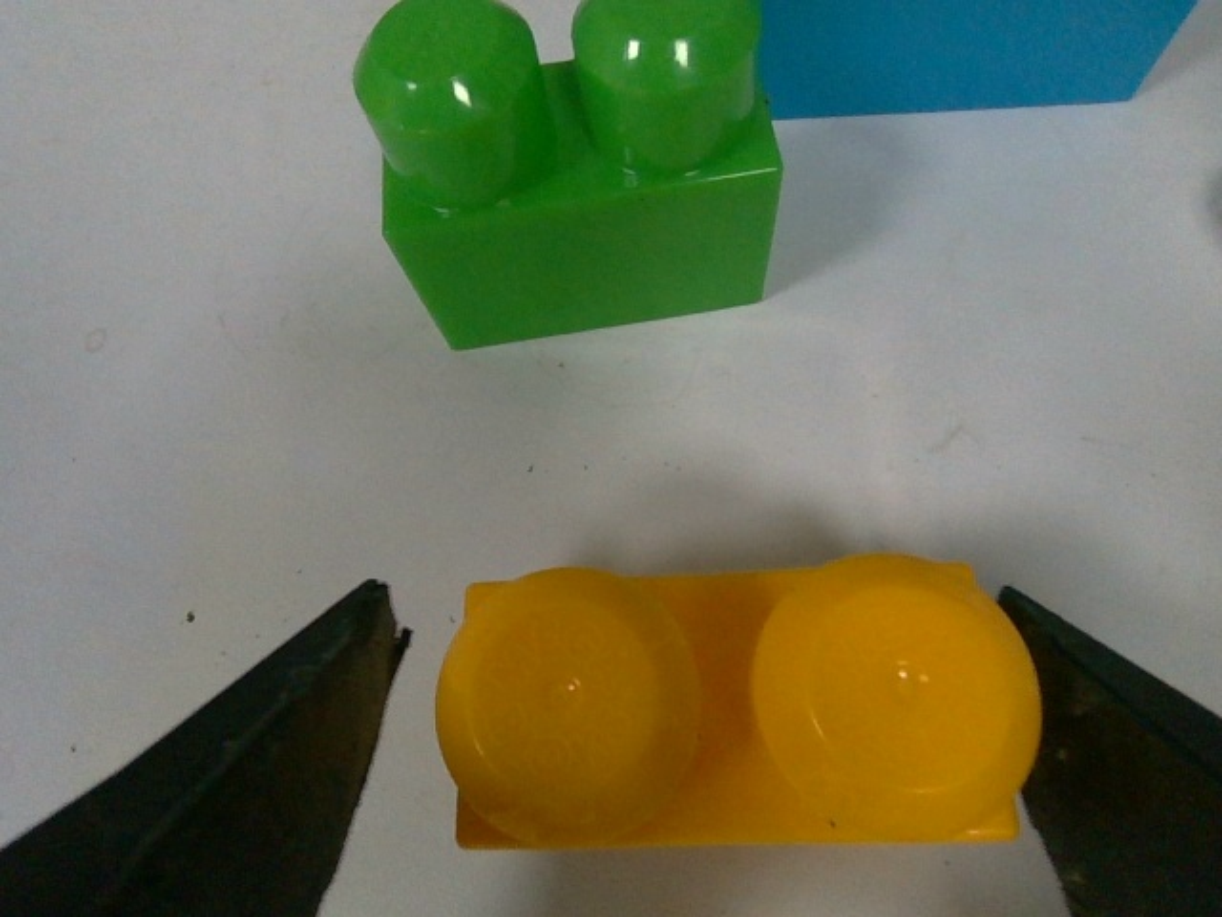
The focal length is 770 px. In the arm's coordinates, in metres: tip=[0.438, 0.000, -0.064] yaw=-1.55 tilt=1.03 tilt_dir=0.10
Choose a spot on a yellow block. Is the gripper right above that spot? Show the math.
Yellow block: pixel (736, 707)
Spot straight below the gripper: (685, 608)
Gap right in the picture ≈ 0.005 m
Gap up in the picture ≈ -0.015 m
Picture right, in the arm's axes = (cos(yaw), sin(yaw)) = (cos(-1.55), sin(-1.55)) = (0.021, -1.000)
Picture up, in the arm's axes = (-sin(yaw), cos(yaw)) = (1.000, 0.021)
Move = gap right × picture right + gap up × picture up = 0.005 × (0.021, -1.000) + (-0.015) × (1.000, 0.021) = (-0.015, -0.005) m
New position = tip + move = (0.438, 0.000) + (-0.015, -0.005) = (0.423, -0.005) m
Length of the move = √((-0.015)² + (-0.005)²) = 0.016 m
Lined up (within 0.02 m)? 0.016 < 0.02, so yes
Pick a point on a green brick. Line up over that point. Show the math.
Green brick: pixel (579, 184)
Spot straight below the gripper: (685, 608)
Gap right in the picture ≈ -0.013 m
Gap up in the picture ≈ 0.059 m
Picture right, in the arm's axes = (cos(yaw), sin(yaw)) = (cos(-1.55), sin(-1.55)) = (0.021, -1.000)
Picture up, in the arm's axes = (-sin(yaw), cos(yaw)) = (1.000, 0.021)
Move = gap right × picture right + gap up × picture up = -0.013 × (0.021, -1.000) + 0.059 × (1.000, 0.021) = (0.059, 0.014) m
New position = tip + move = (0.438, 0.000) + (0.059, 0.014) = (0.497, 0.014) m
Length of the move = √(0.059² + 0.014²) = 0.061 m
Already lined up (within 0.02 m)? 0.061 ≥ 0.02, so no
